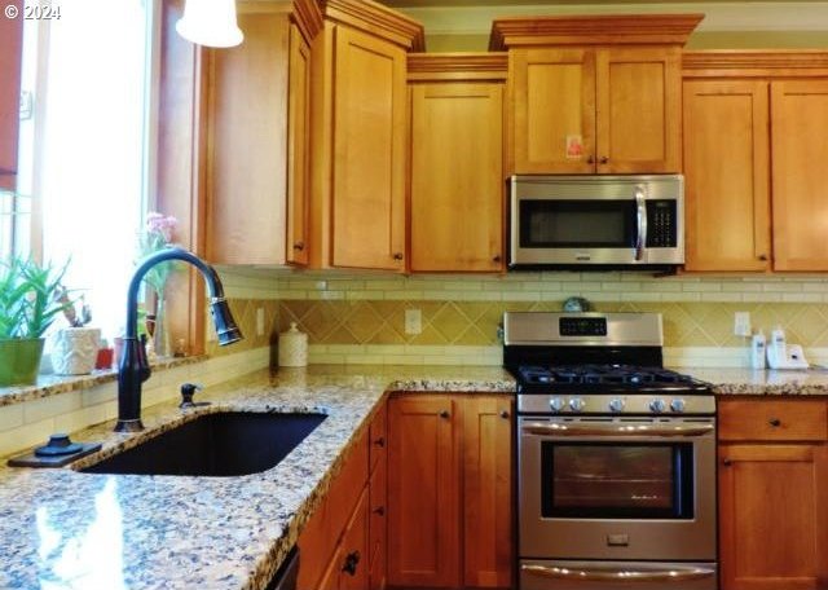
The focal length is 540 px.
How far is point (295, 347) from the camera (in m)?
2.590
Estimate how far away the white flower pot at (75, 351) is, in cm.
133.7
